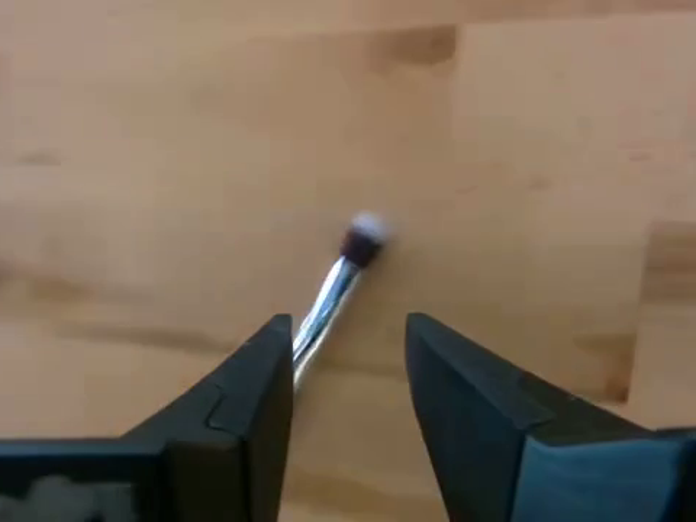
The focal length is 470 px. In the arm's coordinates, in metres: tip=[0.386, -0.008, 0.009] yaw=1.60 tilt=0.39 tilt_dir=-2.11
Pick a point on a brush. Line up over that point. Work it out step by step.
Brush: pixel (366, 237)
Spot straight below the gripper: (378, 312)
Error right in the image ≈ -0.003 m
Error up in the image ≈ 0.021 m
Image right, in the arm's axes = (cos(yaw), sin(yaw)) = (cos(1.60), sin(1.60)) = (-0.029, 1.000)
Image up, in the arm's axes = (-sin(yaw), cos(yaw)) = (-1.000, -0.029)
Move = error right * image right + error up * image up = -0.003 * (-0.029, 1.000) + 0.021 * (-1.000, -0.029) = (-0.021, -0.004) m
New position = tip + move = (0.386, -0.008) + (-0.021, -0.004) = (0.365, -0.012) m
Length of the move = sqrt((-0.021)^2 + (-0.004)^2) = 0.021 m
Already lined up (within 0.02 m)? 0.021 >= 0.02, so no
